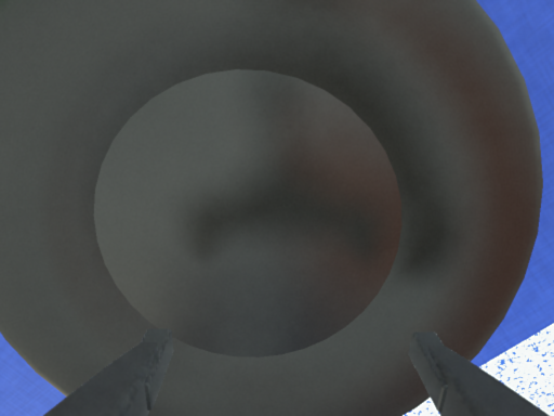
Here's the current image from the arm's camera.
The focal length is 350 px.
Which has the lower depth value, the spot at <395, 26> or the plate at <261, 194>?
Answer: The spot at <395, 26>.
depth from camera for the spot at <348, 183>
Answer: About 6.0 in.
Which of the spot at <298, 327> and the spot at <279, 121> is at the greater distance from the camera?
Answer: The spot at <298, 327>.
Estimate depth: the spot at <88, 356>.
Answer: About 6.7 in.
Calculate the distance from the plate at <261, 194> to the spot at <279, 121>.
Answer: About 1.3 in.
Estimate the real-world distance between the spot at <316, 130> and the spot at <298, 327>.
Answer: About 3.9 in.
